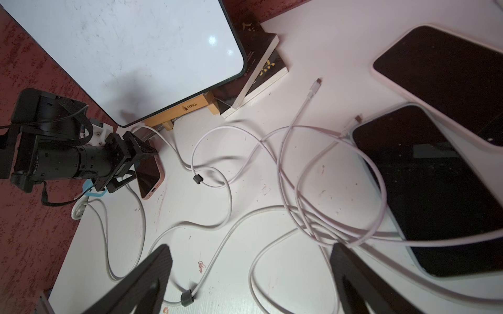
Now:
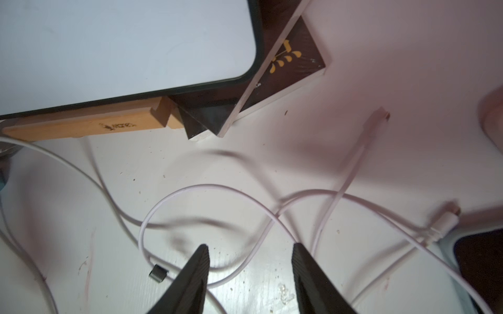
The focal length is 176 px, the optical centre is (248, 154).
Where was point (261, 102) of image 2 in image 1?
[256, 89]
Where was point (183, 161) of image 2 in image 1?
[217, 129]
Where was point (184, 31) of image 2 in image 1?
[216, 57]
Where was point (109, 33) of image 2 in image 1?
[191, 63]
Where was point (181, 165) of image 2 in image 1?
[216, 131]
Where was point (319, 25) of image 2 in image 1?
[287, 51]
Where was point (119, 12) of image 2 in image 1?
[195, 55]
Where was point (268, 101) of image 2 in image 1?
[260, 90]
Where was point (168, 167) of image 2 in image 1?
[209, 134]
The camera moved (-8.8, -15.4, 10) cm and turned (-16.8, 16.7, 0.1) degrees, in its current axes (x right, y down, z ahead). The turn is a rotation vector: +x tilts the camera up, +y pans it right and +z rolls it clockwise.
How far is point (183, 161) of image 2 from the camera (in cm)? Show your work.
In image 1: (217, 129)
Lens distortion: small
With the camera's turn undone = (217, 129) rotated by (16.8, -16.7, -0.1) degrees = (153, 66)
Shift in y = 66 - 161 = -95 px
Pixels from centre = 66 - 154 = -88 px
Depth = (focal length * move down - pixels from centre * move ahead) / shift = (176 * (-15.4) - (-88) * 10) / (-95) = (-2710.4 - (-880)) / (-95) = -1830.4 / (-95) = 19.3 cm
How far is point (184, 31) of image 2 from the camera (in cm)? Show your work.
In image 1: (216, 57)
Lens distortion: small, but non-square pixels can throw off triangulation
Depth by eye ~ 11.0 cm
